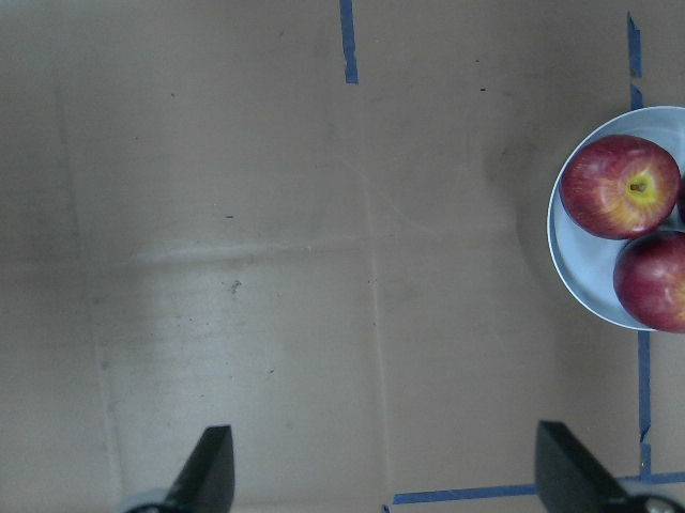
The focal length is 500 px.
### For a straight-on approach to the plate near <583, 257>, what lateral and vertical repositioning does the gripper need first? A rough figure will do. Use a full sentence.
Aligning the claw with the plate in the gripper's frame takes 19 centimeters to the right and 3 centimeters up.

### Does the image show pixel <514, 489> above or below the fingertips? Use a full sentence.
In the image, pixel <514, 489> is below the fingertips.

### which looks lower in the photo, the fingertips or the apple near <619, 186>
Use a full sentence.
In the photo, the fingertips appear lower than the apple near <619, 186>.

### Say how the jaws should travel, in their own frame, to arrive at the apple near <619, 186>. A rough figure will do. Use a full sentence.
The gripper-frame move from the fingertips to the apple near <619, 186> is 18 centimeters to the right, 9 centimeters up and 20 centimeters forward.

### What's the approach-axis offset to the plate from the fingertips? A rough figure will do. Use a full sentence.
Measured along the approach axis, the fingertips are short of the plate by 26 centimeters.

